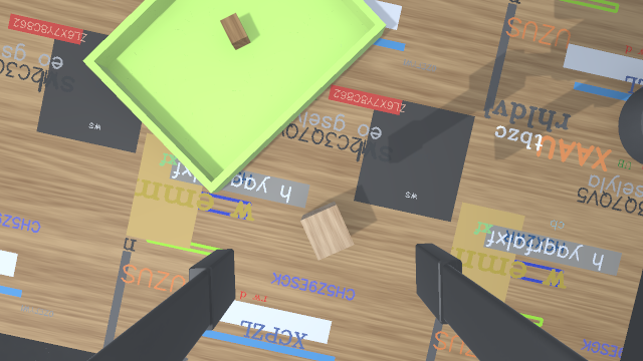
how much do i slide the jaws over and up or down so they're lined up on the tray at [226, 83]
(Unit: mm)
100 mm to the left / 144 mm up
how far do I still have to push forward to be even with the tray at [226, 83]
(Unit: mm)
~121 mm
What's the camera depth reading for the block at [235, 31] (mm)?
~221 mm
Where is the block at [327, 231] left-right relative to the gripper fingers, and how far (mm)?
3 mm to the right
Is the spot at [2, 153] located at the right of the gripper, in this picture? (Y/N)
N
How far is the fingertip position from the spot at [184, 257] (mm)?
~197 mm
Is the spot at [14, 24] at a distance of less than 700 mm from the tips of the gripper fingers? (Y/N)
Y
